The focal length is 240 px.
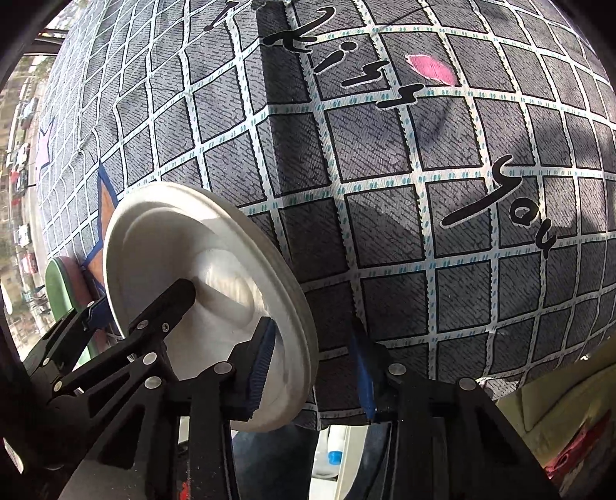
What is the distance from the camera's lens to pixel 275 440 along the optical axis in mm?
266

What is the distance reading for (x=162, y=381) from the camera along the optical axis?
63 mm

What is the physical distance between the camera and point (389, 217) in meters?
0.105

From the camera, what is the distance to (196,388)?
0.063 meters

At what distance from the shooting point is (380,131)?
94 millimetres

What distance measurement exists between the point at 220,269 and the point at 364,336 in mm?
83

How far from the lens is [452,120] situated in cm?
8.3

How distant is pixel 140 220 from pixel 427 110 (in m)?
0.145

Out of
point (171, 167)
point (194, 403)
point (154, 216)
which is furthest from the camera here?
point (171, 167)

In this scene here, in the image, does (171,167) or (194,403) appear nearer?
(194,403)

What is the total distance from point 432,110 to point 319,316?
0.395 ft

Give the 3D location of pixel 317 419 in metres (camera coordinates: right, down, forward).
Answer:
(0.004, 0.104, 0.134)

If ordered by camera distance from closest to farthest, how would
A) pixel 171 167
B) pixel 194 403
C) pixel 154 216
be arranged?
pixel 194 403
pixel 154 216
pixel 171 167

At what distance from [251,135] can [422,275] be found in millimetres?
108

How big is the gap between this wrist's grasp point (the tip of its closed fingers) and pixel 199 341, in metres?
0.075

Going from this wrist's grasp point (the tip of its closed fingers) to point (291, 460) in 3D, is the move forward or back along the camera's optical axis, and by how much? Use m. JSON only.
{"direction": "forward", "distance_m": 0.119}

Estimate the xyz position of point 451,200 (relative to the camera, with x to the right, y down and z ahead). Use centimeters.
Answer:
(6.6, -2.9, 9.5)

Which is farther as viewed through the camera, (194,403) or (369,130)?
(369,130)

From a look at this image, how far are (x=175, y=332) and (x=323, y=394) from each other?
103 millimetres

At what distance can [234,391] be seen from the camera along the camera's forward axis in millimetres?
66

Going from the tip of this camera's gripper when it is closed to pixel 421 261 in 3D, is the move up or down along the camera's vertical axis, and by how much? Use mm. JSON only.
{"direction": "up", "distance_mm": 37}

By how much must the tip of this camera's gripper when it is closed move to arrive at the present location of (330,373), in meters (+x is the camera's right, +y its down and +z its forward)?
(0.011, 0.029, 0.001)

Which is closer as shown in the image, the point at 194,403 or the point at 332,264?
the point at 194,403

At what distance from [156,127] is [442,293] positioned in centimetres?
19.9

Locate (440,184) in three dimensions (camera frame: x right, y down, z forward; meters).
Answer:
(0.060, -0.036, 0.094)

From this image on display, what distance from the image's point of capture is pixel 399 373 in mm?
74

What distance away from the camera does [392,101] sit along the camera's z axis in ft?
0.286
